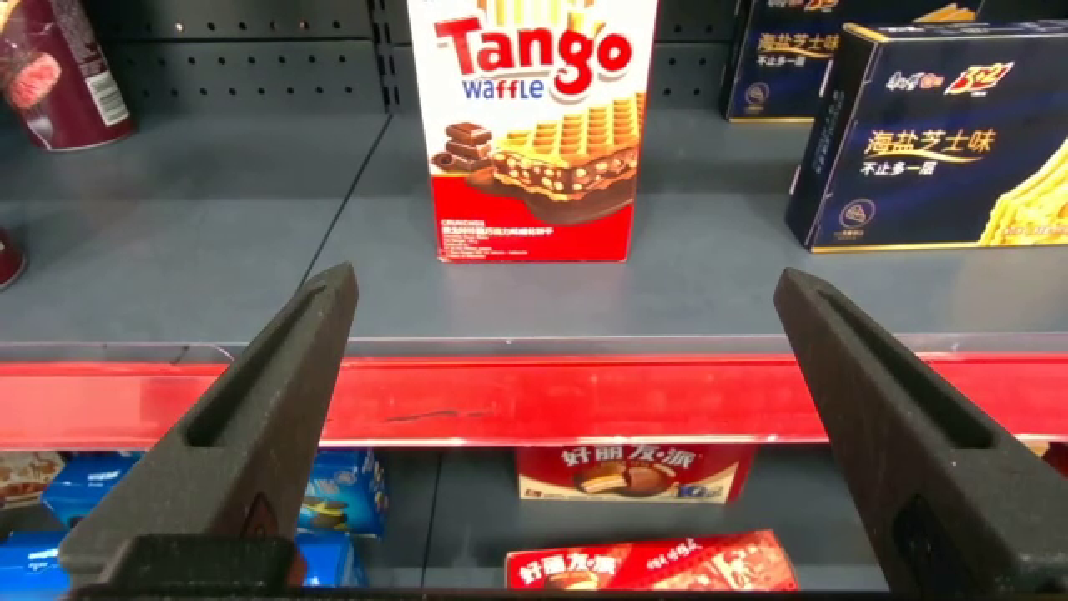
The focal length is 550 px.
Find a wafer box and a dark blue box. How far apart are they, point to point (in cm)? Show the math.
Wafer box: at (533, 124), depth ≈ 23.5 cm
Dark blue box: at (935, 136), depth ≈ 24.6 cm
Difference in the image plane ≈ 18.3 cm
Depth difference = 24.6 - 23.5 = 1.1 cm
Straight-line distance = sqrt(difference in the image plane^2 + depth difference^2) = sqrt(18.3^2 + 1.1^2) = 18.3 cm
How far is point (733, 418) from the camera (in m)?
0.233
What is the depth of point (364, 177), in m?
0.361
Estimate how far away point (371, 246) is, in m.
0.292
